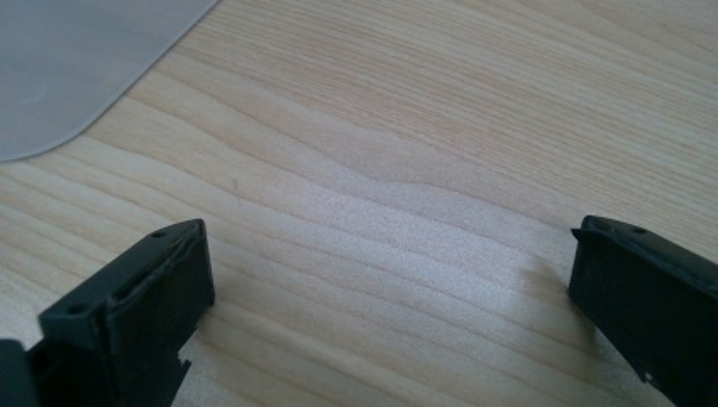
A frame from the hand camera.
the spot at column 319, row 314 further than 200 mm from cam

no

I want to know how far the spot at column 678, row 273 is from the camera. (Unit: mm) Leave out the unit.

61

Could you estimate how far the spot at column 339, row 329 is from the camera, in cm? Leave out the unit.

9.2

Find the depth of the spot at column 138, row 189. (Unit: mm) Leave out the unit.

110

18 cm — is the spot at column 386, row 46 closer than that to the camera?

yes

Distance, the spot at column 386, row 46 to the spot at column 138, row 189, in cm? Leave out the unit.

9.8

